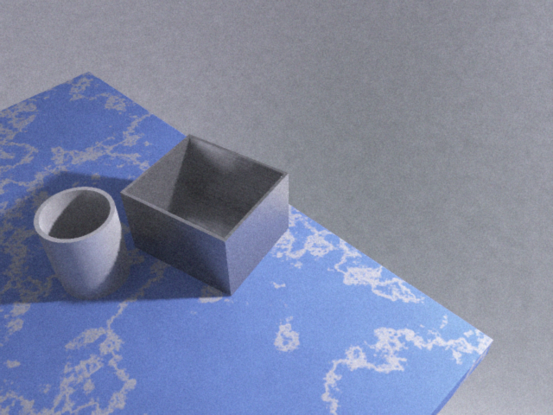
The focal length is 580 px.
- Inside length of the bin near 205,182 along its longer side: 125mm
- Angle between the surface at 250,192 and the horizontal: 90°
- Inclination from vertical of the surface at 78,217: 1°
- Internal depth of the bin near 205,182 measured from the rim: 80mm
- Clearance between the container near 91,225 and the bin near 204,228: 12mm
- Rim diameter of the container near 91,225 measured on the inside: 68mm
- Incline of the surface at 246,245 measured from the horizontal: 90°
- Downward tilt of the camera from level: 44°
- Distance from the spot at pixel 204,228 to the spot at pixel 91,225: 124mm
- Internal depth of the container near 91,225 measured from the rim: 88mm
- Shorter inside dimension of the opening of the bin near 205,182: 108mm
